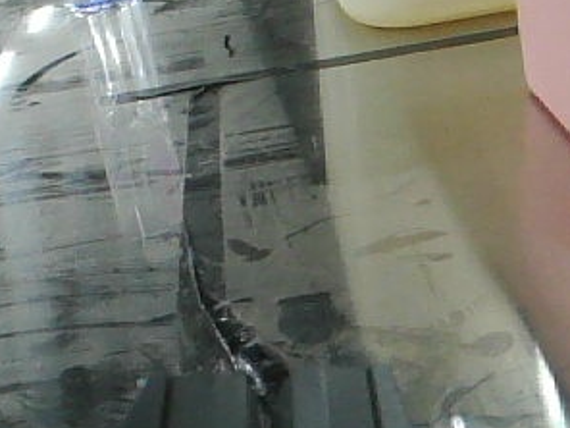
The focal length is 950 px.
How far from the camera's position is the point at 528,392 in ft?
0.79

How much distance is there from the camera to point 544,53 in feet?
1.26

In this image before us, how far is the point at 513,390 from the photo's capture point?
24.1cm

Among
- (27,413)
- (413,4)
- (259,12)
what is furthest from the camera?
(259,12)

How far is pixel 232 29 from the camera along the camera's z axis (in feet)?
1.97

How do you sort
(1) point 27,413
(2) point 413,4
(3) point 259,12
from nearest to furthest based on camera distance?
(1) point 27,413 → (2) point 413,4 → (3) point 259,12

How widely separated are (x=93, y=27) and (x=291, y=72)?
0.21 m

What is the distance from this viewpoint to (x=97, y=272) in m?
0.33

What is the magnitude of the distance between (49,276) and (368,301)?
116 mm

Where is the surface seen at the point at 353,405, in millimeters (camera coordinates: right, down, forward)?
(7, 20, 99)

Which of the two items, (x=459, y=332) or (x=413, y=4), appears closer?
(x=459, y=332)

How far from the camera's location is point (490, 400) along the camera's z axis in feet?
0.79

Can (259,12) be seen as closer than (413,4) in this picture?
No

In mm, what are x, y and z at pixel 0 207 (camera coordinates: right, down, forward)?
(-118, -3, 395)

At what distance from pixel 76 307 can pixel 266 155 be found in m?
0.13

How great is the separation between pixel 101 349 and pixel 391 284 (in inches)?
3.57

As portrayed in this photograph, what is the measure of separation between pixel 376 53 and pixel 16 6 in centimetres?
36.5

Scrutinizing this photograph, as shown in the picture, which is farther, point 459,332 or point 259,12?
point 259,12

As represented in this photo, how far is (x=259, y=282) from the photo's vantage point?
12.12 inches

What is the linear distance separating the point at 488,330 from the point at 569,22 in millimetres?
133

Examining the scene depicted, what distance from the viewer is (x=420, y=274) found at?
299 mm

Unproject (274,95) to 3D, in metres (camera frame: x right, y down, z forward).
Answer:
(-0.005, -0.059, 0.474)

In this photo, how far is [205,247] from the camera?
1.103 ft
